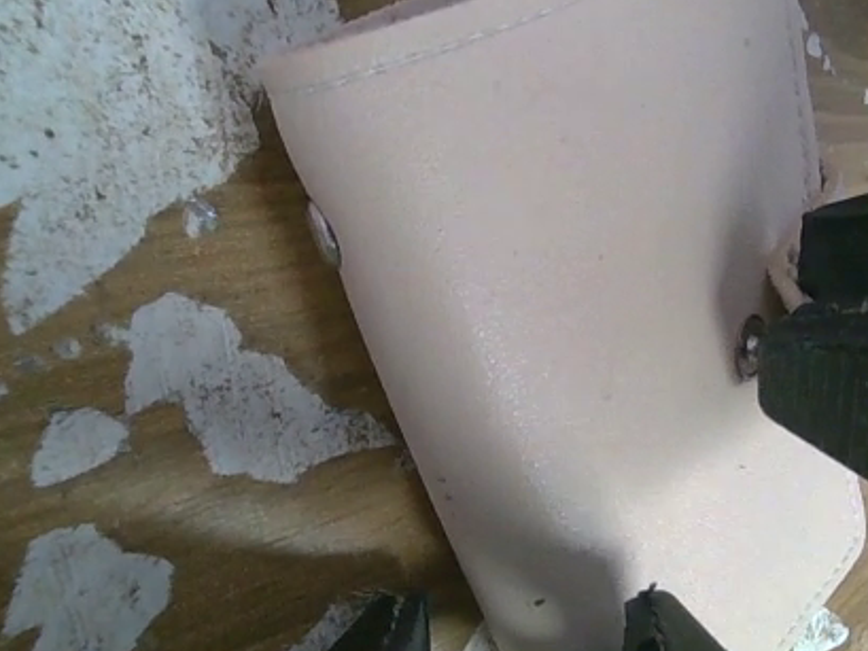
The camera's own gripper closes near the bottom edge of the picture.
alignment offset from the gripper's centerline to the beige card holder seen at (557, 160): 0.003 meters to the right, then 0.053 meters up
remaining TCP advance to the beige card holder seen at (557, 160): 0.011 meters
